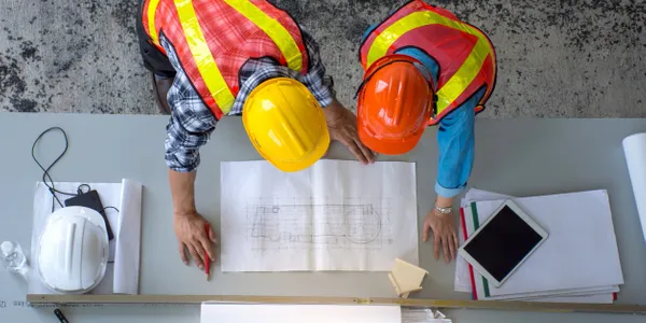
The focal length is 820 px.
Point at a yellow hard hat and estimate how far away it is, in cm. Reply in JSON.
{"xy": [285, 124], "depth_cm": 217.1}
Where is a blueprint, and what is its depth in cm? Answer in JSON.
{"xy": [318, 216], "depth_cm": 270.9}
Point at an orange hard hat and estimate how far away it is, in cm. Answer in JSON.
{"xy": [393, 104], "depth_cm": 218.6}
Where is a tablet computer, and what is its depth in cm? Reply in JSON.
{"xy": [503, 243], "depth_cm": 267.8}
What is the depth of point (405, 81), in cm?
219.5
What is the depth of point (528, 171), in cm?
277.0
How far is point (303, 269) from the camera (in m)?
2.668
